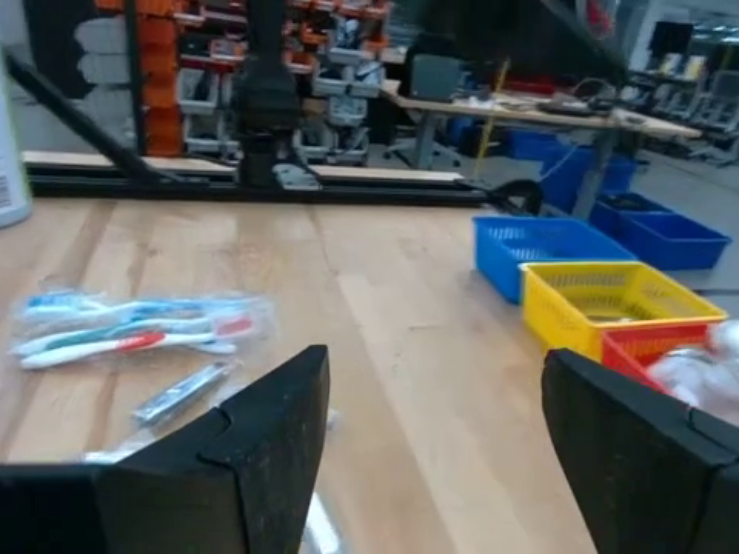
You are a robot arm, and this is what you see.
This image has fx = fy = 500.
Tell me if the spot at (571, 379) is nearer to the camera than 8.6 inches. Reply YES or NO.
YES.

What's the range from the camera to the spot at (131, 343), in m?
0.360

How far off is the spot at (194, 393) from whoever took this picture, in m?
0.337

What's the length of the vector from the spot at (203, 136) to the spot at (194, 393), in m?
2.288

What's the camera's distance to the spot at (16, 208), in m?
0.526

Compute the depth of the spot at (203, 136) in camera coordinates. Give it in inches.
94.2

